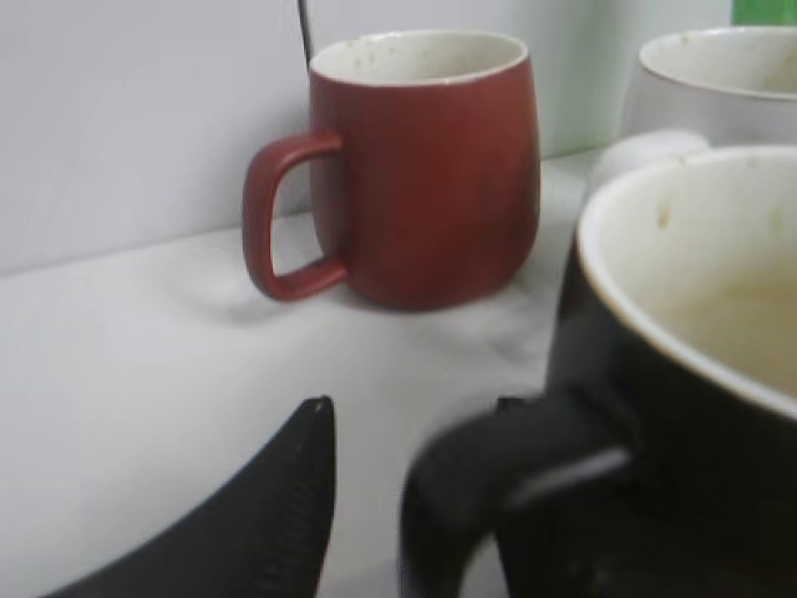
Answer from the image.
230 mm wide hole, the dark red mug pass or not

Yes

What's the camera depth reading for the dark red mug? Roughly is fine.

198 mm

